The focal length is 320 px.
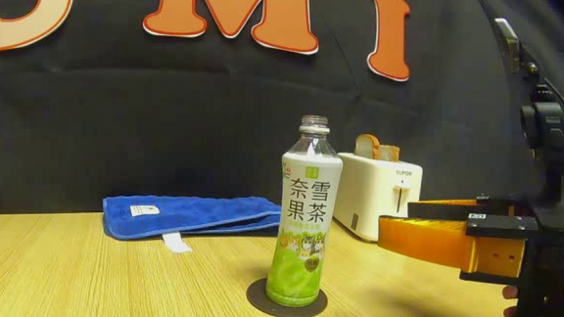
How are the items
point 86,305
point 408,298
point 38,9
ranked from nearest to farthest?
point 86,305 → point 408,298 → point 38,9

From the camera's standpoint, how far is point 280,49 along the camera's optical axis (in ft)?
2.109

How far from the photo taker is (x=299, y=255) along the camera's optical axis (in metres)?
0.300

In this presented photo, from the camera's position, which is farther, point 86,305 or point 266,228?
point 266,228

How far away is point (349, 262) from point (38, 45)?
0.704 meters

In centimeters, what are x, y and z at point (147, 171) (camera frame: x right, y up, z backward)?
(-27.0, -2.7, -59.1)

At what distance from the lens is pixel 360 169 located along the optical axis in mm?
554

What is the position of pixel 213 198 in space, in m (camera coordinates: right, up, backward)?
(-0.144, -0.096, -0.652)

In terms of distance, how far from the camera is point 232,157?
2.144 ft

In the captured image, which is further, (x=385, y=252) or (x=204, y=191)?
(x=204, y=191)

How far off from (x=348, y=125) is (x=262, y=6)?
336 mm

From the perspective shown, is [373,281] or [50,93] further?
[50,93]

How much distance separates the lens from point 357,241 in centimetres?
53.3

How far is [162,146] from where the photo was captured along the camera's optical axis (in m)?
0.594

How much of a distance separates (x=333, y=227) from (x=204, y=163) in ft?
0.980

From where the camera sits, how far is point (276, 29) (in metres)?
0.628

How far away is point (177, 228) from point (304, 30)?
1.756ft

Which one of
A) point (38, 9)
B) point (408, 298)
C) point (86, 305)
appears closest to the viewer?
point (86, 305)

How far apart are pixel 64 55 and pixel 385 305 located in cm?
70.0

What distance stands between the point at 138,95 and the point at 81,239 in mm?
331

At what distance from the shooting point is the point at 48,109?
0.484 m

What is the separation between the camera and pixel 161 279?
0.338 metres

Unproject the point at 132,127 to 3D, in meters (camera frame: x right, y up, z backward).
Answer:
(-0.285, 0.077, -0.563)
